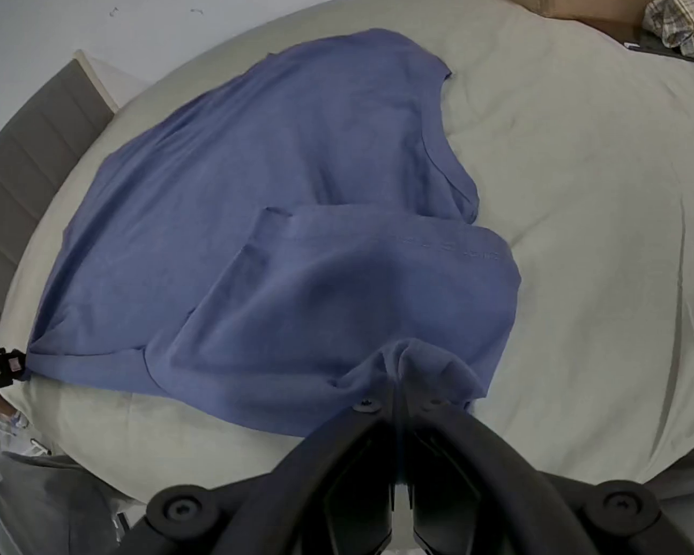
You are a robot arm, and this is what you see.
1. Find the distance between the spot at 504,360 and the camera.
Options: 8.5 centimeters | 13.1 centimeters | 20.0 centimeters
13.1 centimeters
2. nearer the camera? the spot at 586,474 or the spot at 265,293
Options: the spot at 586,474 | the spot at 265,293
the spot at 586,474
3. Which of these two is further from the camera: the spot at 189,357, the spot at 406,10?
Options: the spot at 189,357 | the spot at 406,10
the spot at 406,10
4. How far is the spot at 364,75 from the spot at 344,253?
Options: 24.4 centimeters | 11.7 centimeters
24.4 centimeters
5. Distance from camera: which is greater, the spot at 344,253 or the spot at 364,75?
Options: the spot at 344,253 | the spot at 364,75
the spot at 364,75
6. The spot at 189,357 to the spot at 265,293, how far?
Options: 2.9 centimeters | 6.4 centimeters | 4.3 centimeters | 9.4 centimeters
6.4 centimeters
